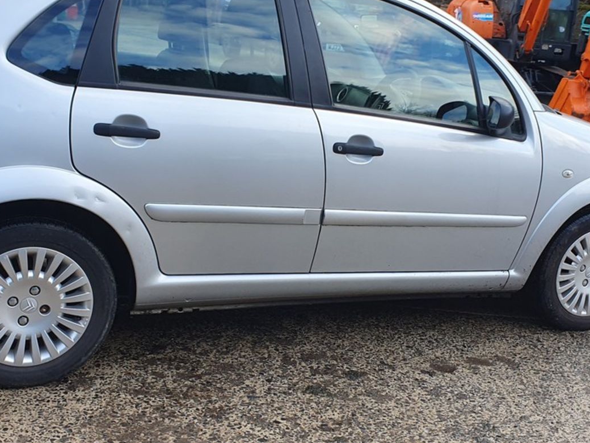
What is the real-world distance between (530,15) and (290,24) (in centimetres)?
1124

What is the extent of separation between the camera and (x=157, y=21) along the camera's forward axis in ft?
11.0

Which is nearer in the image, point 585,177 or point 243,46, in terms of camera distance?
point 243,46

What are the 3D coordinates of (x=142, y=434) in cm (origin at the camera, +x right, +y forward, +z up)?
(-57, 311, -80)

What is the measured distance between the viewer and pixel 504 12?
50.5ft

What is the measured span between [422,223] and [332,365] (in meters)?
0.78

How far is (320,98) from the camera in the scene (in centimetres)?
359

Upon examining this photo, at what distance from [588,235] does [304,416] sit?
186 centimetres

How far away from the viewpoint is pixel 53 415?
3.19 m

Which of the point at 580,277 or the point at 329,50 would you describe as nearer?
the point at 329,50

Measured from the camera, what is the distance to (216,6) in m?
3.48

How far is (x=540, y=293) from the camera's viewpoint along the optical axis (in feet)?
14.1

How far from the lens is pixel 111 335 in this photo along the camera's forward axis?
12.8ft

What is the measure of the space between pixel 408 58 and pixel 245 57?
848mm

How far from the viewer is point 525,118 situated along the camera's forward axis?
4.09m

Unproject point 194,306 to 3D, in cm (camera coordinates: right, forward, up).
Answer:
(-44, 356, -37)

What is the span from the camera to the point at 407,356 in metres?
3.97

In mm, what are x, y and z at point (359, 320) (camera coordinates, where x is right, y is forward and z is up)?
(339, 4347, -518)

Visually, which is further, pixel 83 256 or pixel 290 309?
pixel 290 309

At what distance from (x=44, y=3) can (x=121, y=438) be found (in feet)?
5.56

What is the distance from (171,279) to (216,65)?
3.00 feet
